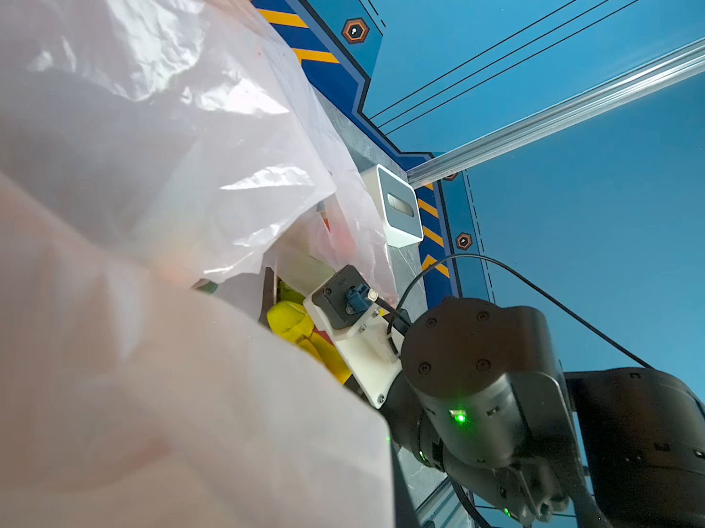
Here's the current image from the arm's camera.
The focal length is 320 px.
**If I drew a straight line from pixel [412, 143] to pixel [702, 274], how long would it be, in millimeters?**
About 651 millimeters, straight-line.

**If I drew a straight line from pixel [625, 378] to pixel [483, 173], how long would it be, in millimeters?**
About 763 millimeters, straight-line.

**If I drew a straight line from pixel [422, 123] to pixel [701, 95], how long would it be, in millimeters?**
About 563 millimeters, straight-line.

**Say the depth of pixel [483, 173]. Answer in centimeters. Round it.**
Depth: 85 centimeters.

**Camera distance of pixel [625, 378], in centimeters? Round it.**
Around 17 centimeters.

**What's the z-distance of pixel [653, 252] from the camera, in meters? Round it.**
Estimated at 0.62 meters.

